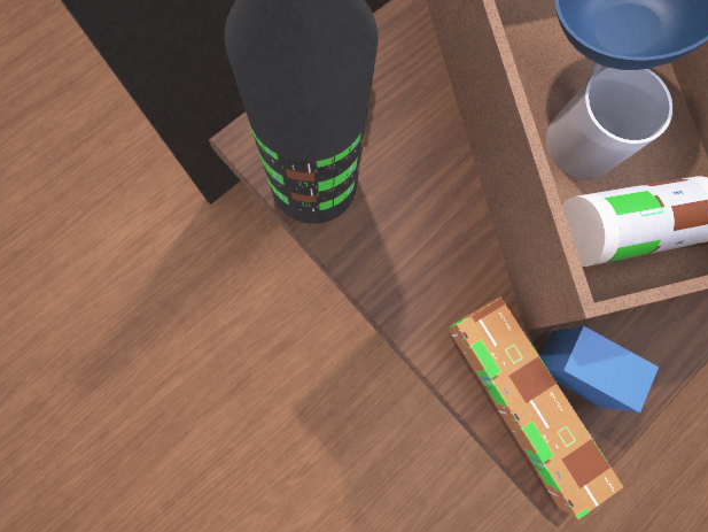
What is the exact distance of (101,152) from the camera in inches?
55.10

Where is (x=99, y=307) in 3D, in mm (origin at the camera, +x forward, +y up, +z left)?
(1315, -108, 665)

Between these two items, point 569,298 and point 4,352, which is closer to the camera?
point 569,298

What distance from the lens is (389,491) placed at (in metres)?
1.258

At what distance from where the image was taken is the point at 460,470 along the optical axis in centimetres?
127.6

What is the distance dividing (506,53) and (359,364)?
3.293ft

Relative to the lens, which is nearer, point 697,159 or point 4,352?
point 697,159

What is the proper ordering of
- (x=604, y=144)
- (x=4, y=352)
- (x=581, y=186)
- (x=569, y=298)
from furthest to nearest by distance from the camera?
(x=4, y=352) > (x=581, y=186) > (x=604, y=144) > (x=569, y=298)

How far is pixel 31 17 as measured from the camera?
147.2 cm

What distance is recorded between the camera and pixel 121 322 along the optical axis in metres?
1.310

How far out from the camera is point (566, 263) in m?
0.389

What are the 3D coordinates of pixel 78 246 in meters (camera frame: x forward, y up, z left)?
(1.344, 0.052, 0.735)

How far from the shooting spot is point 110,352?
129.3 centimetres

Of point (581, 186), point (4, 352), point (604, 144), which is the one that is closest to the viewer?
point (604, 144)

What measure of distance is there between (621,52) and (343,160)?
293 mm

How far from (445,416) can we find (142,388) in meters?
0.779

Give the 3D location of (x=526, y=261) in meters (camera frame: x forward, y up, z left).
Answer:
(0.459, 0.004, -0.158)

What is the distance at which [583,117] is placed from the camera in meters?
0.459

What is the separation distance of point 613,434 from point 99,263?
4.176 feet

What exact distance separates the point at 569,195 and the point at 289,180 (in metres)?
0.303

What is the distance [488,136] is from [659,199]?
159 mm

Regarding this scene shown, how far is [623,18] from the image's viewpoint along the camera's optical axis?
0.470 m
